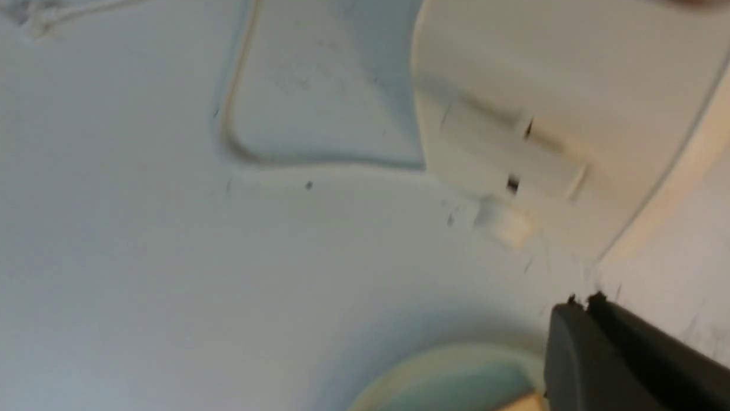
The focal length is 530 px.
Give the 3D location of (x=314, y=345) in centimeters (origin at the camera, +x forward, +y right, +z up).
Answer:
(34.9, -3.3, -9.2)

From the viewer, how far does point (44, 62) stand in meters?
0.48

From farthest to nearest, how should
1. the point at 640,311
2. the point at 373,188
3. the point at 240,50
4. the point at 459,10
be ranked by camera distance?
the point at 240,50 > the point at 373,188 > the point at 640,311 > the point at 459,10

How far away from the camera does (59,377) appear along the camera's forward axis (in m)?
0.39

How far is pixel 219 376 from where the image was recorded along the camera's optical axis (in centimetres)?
36.0

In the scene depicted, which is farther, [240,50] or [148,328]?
[240,50]

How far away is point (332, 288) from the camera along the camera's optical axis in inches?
14.10

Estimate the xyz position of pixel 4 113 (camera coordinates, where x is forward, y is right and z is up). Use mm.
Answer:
(476, -316, 80)

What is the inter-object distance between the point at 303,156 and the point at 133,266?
0.15 m

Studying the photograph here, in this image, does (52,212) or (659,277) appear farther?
(52,212)

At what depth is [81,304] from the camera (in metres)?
0.40

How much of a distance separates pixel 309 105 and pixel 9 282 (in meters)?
0.27

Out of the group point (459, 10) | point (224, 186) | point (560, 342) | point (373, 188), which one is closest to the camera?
point (560, 342)

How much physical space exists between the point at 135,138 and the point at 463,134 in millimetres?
289

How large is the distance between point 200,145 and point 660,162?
0.33 m

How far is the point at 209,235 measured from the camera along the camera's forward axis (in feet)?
1.29

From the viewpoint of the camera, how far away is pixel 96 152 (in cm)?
43.9

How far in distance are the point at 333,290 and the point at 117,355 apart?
0.538ft

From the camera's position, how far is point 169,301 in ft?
1.26

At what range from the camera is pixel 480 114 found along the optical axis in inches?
9.16

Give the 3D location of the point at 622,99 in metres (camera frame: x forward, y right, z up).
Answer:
(0.188, 0.091, 0.037)

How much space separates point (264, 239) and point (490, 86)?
22.0 centimetres

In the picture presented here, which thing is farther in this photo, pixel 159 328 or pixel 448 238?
pixel 159 328
